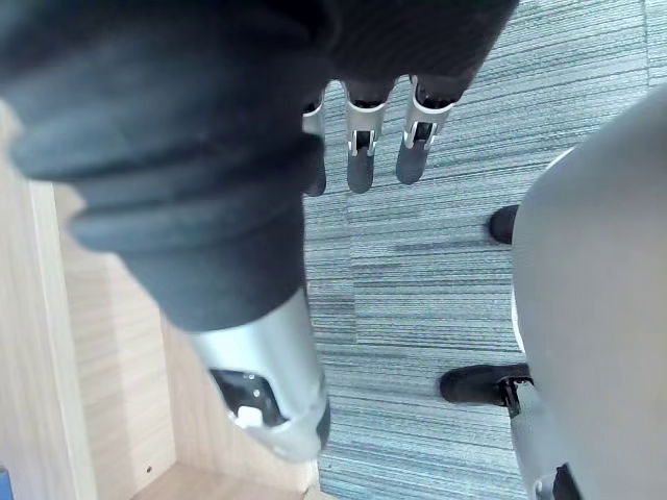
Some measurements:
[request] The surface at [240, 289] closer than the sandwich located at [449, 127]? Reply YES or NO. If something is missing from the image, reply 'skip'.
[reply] skip
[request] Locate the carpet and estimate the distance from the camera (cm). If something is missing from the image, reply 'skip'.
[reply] [438, 293], 59 cm
